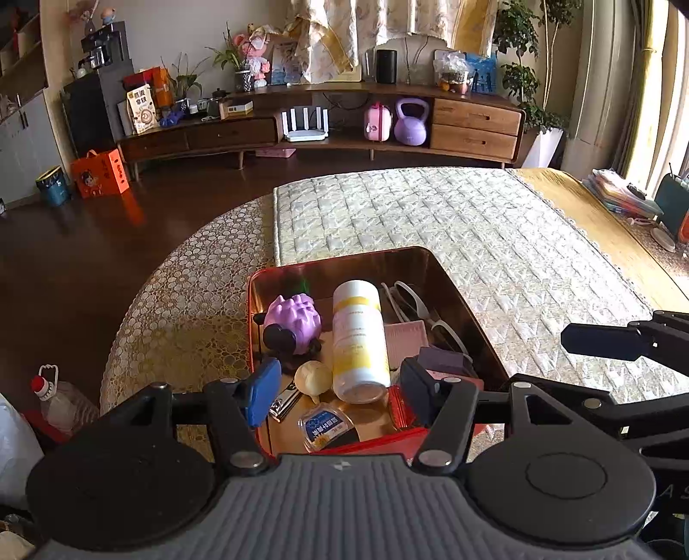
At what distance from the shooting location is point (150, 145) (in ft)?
5.496

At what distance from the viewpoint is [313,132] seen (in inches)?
68.16

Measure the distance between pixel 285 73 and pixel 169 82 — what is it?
2.767ft

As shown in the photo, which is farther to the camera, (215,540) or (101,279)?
(101,279)

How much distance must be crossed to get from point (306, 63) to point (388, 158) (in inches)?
29.62

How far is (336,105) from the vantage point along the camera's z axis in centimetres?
179.0

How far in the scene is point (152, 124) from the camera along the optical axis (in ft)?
5.573

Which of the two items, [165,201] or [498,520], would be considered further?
[165,201]

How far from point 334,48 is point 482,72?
0.890m

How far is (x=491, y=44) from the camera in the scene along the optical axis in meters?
1.228

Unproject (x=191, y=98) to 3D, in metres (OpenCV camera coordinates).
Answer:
(-1.009, -1.279, 1.744)

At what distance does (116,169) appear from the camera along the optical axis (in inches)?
65.32

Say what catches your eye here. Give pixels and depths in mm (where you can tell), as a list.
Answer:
- quilted cream mat [474,233]: 453 mm
- pink case [407,336]: 286 mm
- plastic jug [56,401]
- purple spiky toy [295,317]: 271 mm
- long wooden sideboard [344,141]: 1685 mm
- red tin box [254,319]

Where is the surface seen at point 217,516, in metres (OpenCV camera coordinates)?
(-0.021, 0.039, 0.042)

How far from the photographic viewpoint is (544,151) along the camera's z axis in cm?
147.2

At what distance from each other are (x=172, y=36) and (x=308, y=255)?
2199 millimetres

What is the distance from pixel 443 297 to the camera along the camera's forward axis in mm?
302

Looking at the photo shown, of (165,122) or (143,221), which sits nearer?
(143,221)
